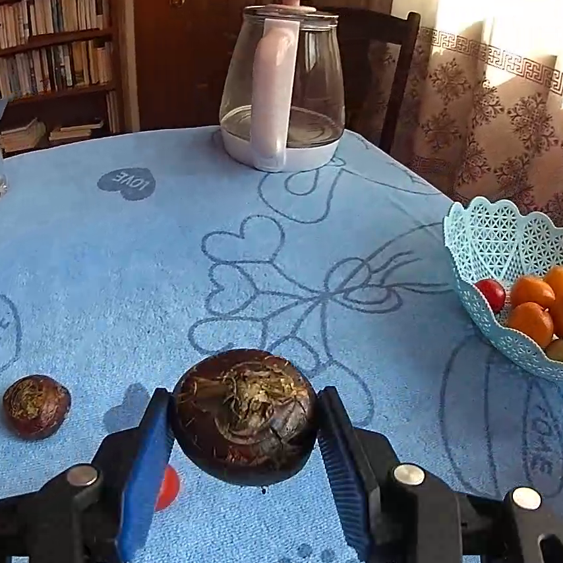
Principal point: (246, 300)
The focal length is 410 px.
> Measured from the camera, what are the coordinates of the kettle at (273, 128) along x right, y down, z forward? Please use centimeters.
(2.7, -16.1, 37.3)
